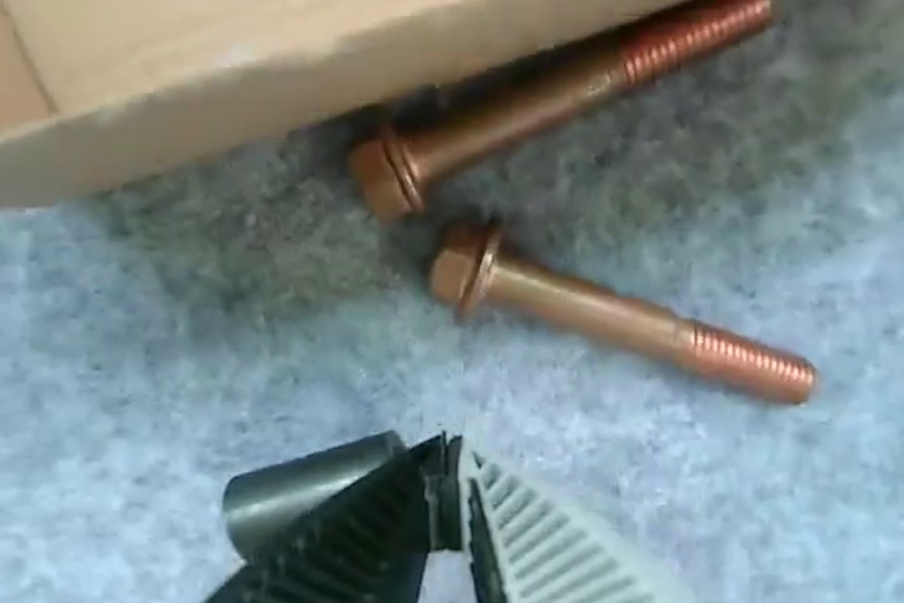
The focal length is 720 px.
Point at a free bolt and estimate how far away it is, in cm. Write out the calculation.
Position in the image: (620, 320)
Edge pixels: (436, 259), (798, 356)
Apparent size = sqrt((798 - 436)^2 + (356 - 259)^2) = 375 px
True size: about 7.1 cm
Depth = focal length * true size / apparent size = 720 * 7.1 / 375 = 13.6 cm
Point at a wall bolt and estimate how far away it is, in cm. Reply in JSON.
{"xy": [567, 90], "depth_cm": 11.9}
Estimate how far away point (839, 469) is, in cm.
14.4
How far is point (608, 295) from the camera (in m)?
0.132
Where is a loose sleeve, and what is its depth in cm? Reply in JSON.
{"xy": [304, 491], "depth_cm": 13.4}
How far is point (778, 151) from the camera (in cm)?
12.8
